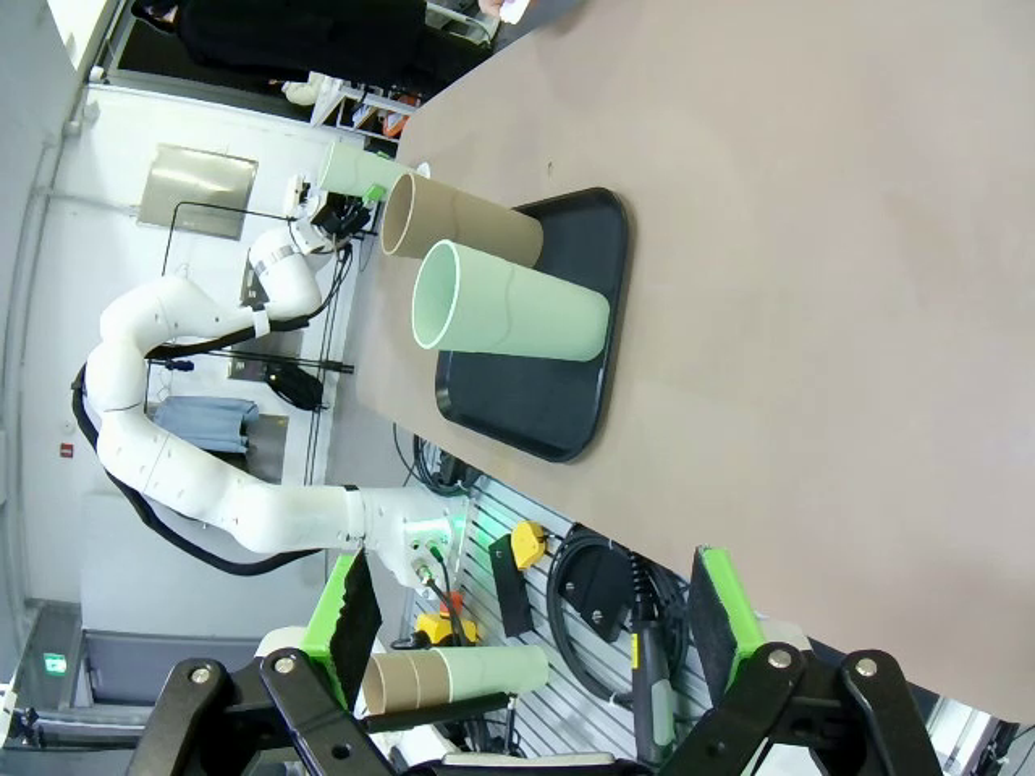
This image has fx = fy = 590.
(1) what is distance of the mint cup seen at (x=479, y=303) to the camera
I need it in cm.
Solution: ~42.9 cm
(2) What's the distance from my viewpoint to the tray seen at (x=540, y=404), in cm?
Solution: ~59.3 cm
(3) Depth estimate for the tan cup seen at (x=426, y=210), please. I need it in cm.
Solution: ~53.1 cm
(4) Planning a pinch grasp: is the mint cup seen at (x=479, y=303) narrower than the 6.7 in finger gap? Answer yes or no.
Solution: yes
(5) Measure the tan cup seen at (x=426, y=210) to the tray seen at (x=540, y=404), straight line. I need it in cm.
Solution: ~22.3 cm
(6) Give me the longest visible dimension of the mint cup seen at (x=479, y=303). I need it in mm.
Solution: ~169 mm
